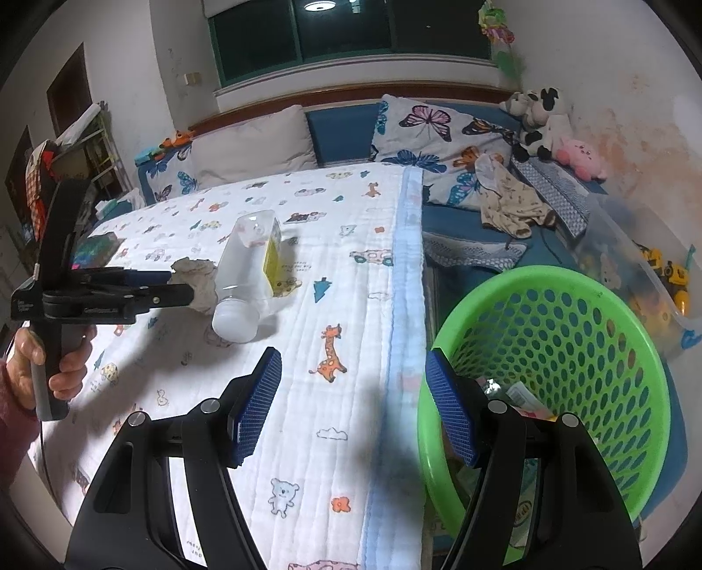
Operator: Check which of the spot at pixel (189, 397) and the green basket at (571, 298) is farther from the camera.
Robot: The green basket at (571, 298) is deeper.
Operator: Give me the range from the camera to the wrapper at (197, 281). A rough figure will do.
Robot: 22 centimeters or so.
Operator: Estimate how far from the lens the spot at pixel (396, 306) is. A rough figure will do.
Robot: The depth is 23 centimeters.
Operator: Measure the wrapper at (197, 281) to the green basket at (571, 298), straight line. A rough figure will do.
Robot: Just about 37 centimeters.
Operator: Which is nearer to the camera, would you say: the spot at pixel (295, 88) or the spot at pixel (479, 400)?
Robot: That would be the spot at pixel (479, 400).
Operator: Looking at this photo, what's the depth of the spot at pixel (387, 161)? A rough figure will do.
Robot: The camera is 101 centimeters from the spot at pixel (387, 161).
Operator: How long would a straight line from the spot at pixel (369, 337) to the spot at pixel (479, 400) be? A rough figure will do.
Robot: Approximately 14 centimeters.
